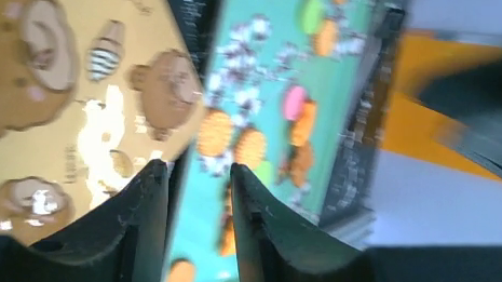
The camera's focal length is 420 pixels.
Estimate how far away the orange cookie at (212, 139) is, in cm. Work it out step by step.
Actual span: about 4.7 cm
Opposite edges: (208, 156), (221, 111)
Span in pixels = sqrt((221 - 208)^2 + (156 - 111)^2) = 47 px
Distance = focal length * actual span / span in pixels = 420 * 4.7 / 47 = 42.0 cm
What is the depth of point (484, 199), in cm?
75.9
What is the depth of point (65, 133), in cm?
24.2
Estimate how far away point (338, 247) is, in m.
0.075
